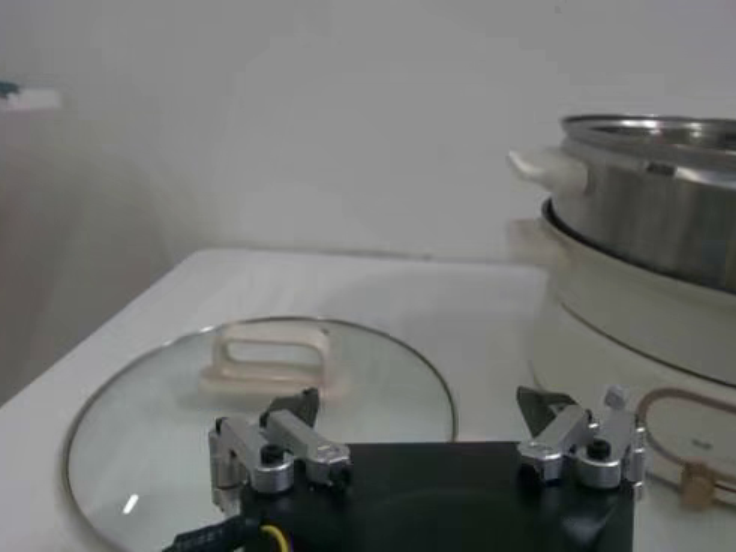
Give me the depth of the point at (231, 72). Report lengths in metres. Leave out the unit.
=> 0.646
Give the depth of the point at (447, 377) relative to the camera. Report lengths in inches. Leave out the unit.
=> 17.3
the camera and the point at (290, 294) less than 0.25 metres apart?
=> No.
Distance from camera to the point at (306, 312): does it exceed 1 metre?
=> No.
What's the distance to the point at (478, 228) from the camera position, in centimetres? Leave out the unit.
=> 68.8
